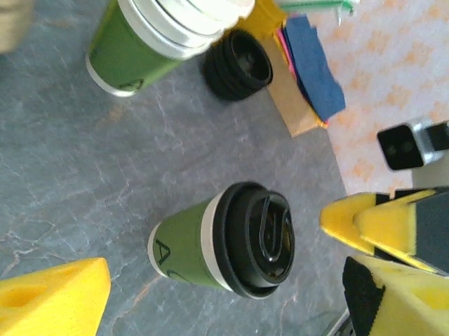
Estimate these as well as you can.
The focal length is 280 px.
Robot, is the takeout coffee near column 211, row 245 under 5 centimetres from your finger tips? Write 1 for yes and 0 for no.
0
